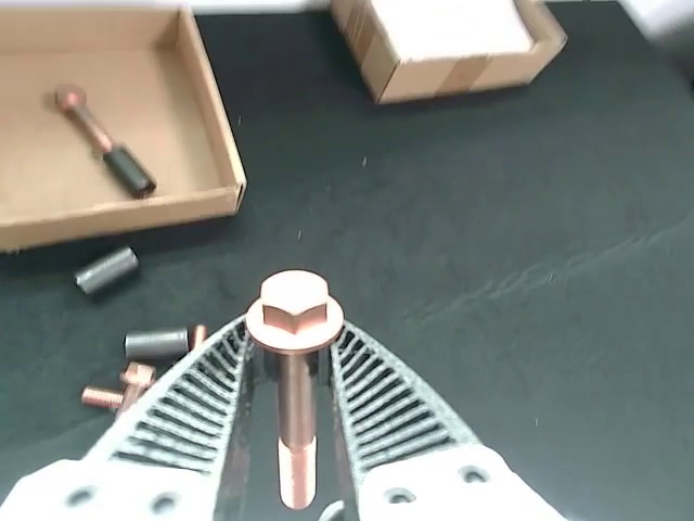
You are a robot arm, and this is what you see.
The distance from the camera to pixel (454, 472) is 7.9 cm.
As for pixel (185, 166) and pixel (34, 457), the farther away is pixel (185, 166).
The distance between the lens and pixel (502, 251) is 43.7 cm.
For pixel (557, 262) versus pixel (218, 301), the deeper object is pixel (557, 262).
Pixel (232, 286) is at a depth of 36.3 cm.
